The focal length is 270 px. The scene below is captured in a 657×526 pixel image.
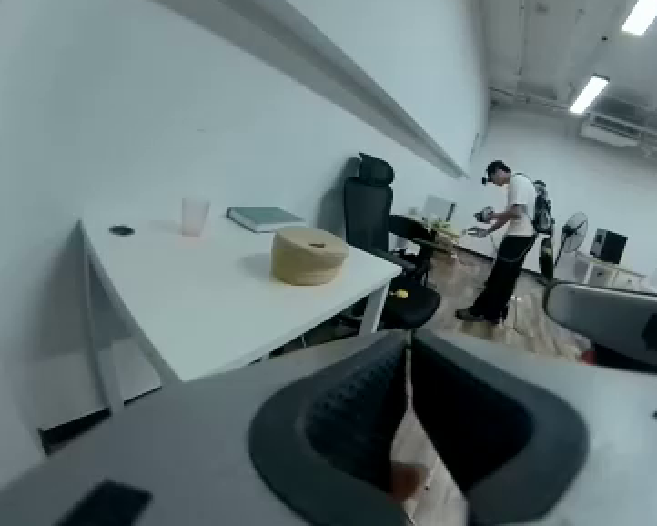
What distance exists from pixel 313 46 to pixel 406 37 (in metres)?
0.615

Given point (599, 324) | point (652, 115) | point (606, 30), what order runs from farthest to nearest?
point (652, 115) > point (606, 30) > point (599, 324)

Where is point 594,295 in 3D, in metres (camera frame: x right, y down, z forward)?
(0.121, 0.024, 0.094)

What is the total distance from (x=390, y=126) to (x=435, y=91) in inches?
19.92

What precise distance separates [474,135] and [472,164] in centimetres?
95.9

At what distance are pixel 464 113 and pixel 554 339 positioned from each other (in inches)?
107.10

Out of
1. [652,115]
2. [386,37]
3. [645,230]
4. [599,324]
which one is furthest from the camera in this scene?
[645,230]

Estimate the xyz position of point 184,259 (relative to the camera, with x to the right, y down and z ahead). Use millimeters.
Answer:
(-347, 2, 673)

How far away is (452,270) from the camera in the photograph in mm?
3731

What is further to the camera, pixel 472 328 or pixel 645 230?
pixel 645 230

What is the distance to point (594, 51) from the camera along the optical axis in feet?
5.057

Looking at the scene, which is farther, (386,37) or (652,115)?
(652,115)

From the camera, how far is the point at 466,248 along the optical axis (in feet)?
15.269

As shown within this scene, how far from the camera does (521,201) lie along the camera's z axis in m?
2.082

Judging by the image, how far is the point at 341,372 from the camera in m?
0.090

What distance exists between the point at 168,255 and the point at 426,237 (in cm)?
184.5

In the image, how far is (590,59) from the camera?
1.682 m

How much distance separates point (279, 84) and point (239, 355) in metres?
0.945

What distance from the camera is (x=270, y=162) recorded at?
109.5 centimetres

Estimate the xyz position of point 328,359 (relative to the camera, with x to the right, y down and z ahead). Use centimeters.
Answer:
(-0.1, 3.5, 10.2)

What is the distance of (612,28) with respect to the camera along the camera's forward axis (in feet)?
3.548

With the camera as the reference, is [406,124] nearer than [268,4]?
No

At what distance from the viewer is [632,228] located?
294.8 centimetres
